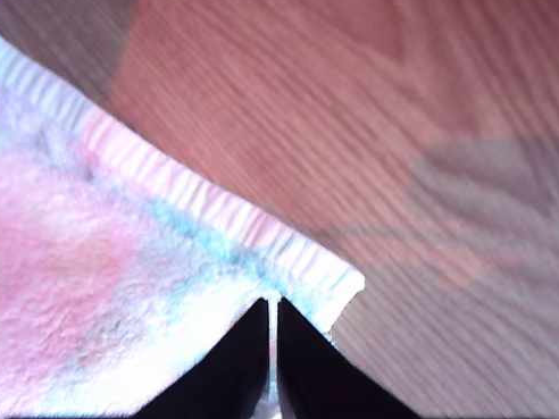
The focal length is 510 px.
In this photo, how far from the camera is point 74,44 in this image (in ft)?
0.614

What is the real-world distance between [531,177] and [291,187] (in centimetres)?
8.0

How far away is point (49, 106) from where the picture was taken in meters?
0.186

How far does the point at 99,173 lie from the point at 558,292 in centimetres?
16.3

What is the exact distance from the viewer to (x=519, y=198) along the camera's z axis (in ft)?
0.572

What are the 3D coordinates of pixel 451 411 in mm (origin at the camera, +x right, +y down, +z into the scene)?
(59, 69, 180)

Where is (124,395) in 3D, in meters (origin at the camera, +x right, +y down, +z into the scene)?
(-0.053, 0.064, 0.176)

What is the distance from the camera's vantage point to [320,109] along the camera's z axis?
17.9cm

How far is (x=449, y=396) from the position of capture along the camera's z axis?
0.589ft

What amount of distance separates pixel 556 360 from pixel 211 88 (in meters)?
0.150

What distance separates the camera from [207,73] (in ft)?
0.599

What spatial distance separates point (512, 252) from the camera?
175mm

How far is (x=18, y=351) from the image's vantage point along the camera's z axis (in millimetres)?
177

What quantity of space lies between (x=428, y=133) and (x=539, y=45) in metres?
0.045

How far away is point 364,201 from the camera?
0.179m

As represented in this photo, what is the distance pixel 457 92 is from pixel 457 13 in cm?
2.6

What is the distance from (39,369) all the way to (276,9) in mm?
149

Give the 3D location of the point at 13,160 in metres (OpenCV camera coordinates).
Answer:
(-0.096, -0.018, 0.182)
